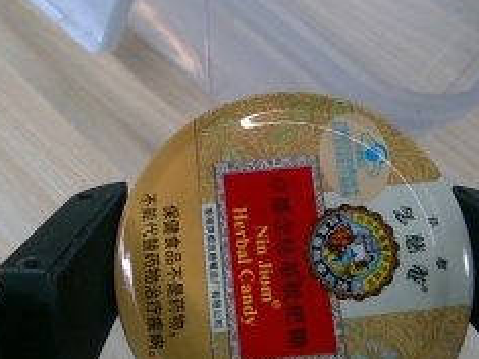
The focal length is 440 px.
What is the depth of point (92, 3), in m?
0.18
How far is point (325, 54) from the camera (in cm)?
25.6
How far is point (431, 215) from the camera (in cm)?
8.1
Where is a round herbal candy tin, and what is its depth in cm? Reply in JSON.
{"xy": [294, 286], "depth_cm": 7.8}
